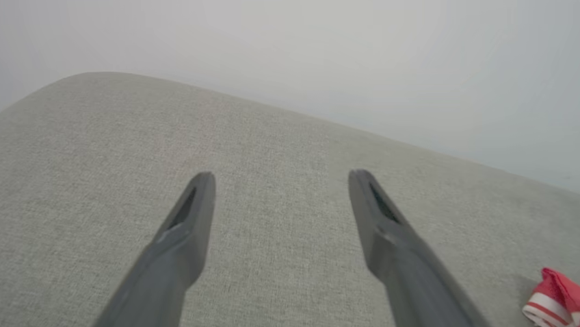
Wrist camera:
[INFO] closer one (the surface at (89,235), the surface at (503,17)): The surface at (89,235)
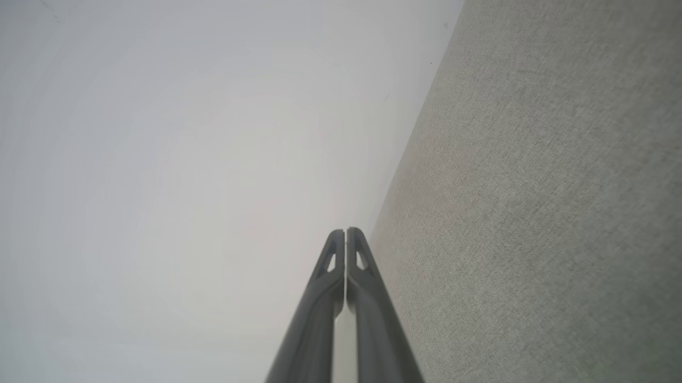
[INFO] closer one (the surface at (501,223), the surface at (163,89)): The surface at (501,223)
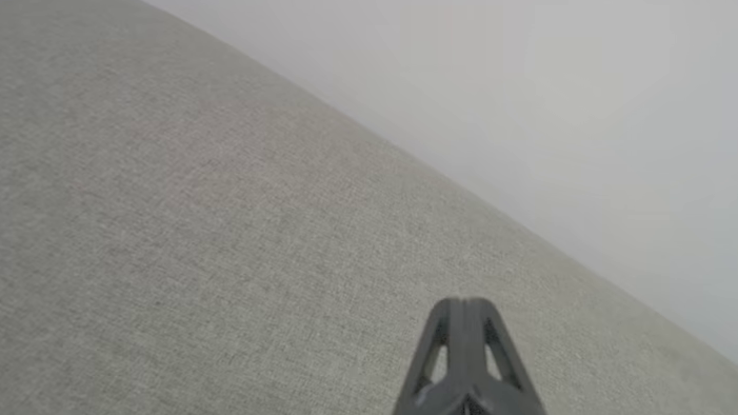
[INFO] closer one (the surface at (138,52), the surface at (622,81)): The surface at (138,52)
